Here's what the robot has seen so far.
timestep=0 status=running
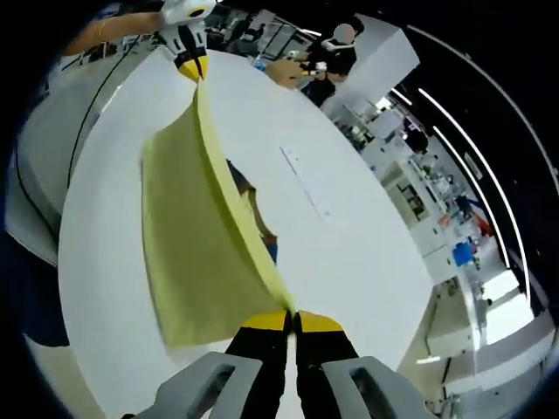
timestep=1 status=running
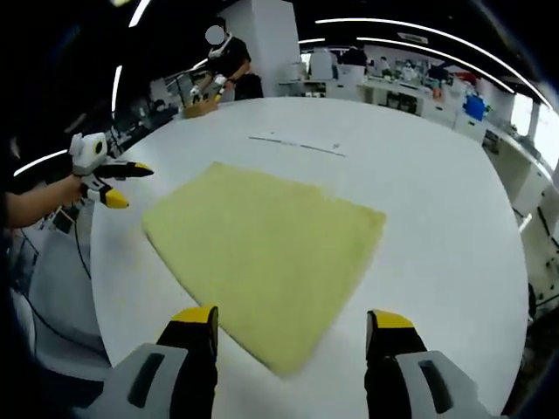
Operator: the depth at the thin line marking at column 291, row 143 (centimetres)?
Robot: 40.3 cm
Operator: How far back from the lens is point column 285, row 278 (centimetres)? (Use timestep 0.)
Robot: 31.0 cm
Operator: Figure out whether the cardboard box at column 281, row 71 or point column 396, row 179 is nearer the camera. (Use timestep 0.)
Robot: the cardboard box at column 281, row 71
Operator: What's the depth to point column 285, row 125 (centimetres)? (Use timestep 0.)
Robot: 63.5 cm
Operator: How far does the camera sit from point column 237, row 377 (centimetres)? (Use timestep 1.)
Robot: 12.4 cm
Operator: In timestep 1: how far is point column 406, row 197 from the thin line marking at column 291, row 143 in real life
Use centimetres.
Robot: 28.0 cm
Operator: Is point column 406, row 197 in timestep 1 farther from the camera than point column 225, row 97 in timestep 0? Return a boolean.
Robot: false
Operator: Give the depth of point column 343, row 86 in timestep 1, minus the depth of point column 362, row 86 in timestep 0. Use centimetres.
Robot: -47.6 cm
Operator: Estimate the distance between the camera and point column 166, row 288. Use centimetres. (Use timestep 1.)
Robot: 19.5 cm
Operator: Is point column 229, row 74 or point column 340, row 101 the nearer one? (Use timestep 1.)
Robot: point column 340, row 101
